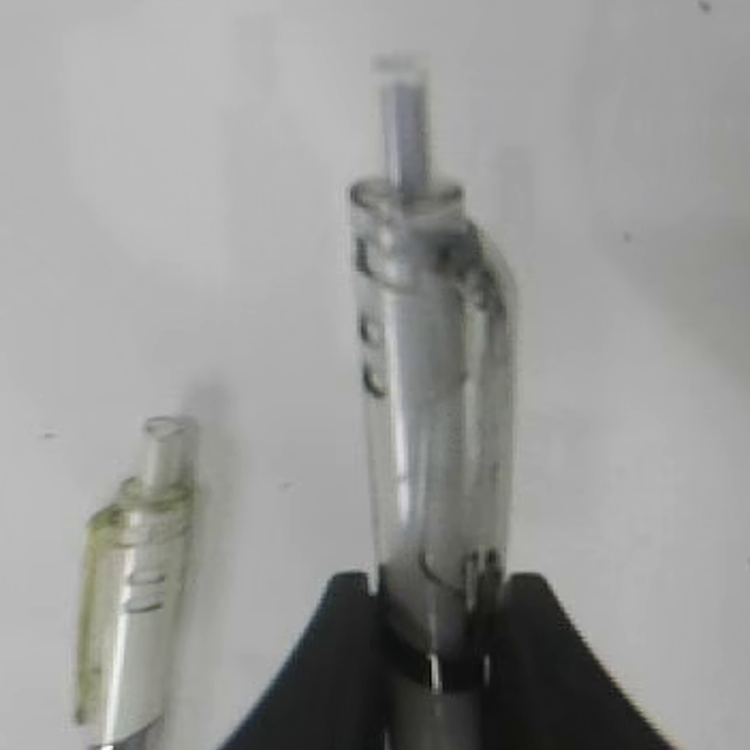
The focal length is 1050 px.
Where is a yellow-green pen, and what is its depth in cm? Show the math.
Pixel: (133, 597)
Edges: (78, 624), (176, 635)
Span in pixels = √((176 − 78)² + (635 − 624)²) = 99 px
True span ≈ 1.5 cm
Distance = focal length × true span ÷ span in pixels = 1050 × 1.5 ÷ 99 = 15.9 cm
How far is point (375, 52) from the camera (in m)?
0.141
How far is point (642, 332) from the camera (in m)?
0.154
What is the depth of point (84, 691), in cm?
17.3
